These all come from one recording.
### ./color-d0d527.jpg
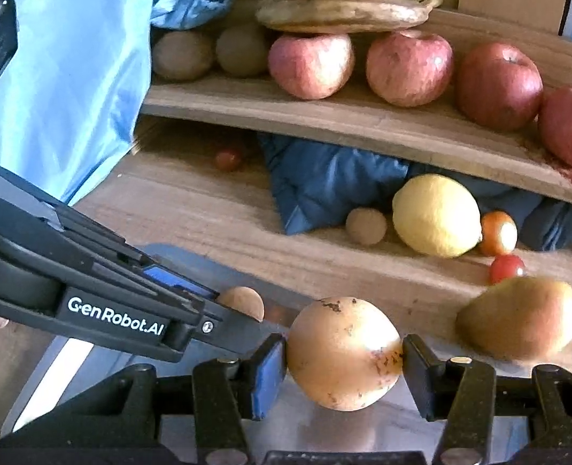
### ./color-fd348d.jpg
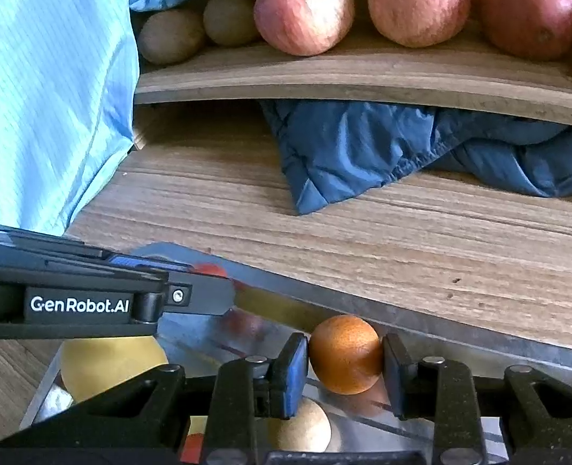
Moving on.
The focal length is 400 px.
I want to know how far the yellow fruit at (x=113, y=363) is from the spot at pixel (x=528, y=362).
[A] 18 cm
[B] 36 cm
[A]
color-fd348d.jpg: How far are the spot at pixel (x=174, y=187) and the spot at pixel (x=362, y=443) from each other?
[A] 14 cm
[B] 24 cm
[B]
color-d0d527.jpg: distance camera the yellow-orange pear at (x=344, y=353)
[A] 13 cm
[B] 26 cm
[A]
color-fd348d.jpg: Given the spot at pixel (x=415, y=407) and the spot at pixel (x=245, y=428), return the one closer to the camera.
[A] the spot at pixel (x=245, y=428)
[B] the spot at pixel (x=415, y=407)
[A]
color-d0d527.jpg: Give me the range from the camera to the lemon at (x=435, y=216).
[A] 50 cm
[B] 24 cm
[B]
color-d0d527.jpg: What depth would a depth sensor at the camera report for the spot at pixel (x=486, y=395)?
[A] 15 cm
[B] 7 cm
[B]
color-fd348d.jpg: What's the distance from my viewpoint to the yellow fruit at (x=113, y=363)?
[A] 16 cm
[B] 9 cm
[A]
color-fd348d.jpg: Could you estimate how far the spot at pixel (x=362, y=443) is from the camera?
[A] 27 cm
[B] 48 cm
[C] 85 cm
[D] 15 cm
[D]
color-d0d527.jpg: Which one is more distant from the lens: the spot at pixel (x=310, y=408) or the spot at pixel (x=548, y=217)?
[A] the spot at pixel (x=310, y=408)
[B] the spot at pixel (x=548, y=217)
[B]
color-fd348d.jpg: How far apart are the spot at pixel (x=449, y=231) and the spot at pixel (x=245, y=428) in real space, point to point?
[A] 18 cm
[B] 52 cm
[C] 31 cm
[A]
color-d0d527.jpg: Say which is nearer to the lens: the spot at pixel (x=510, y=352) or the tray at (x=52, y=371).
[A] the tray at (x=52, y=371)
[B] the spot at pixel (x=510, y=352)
[B]
